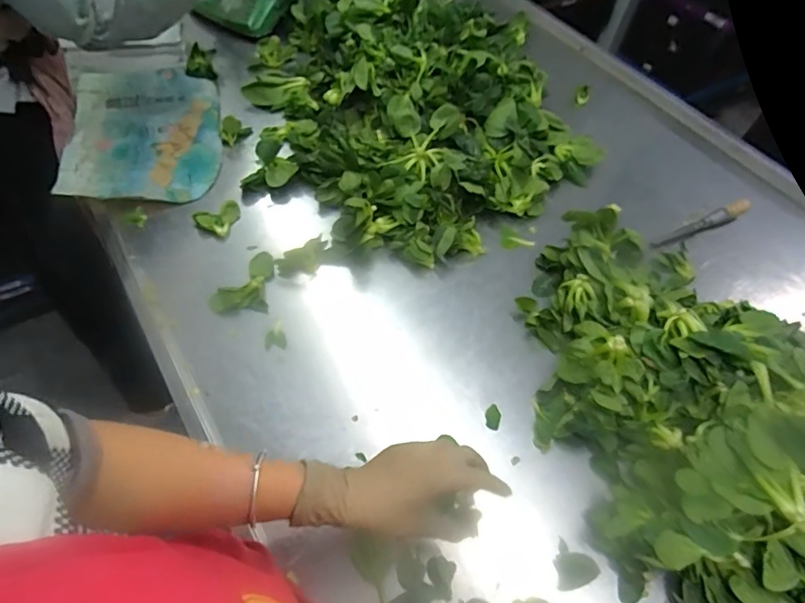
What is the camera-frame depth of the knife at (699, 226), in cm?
81.7
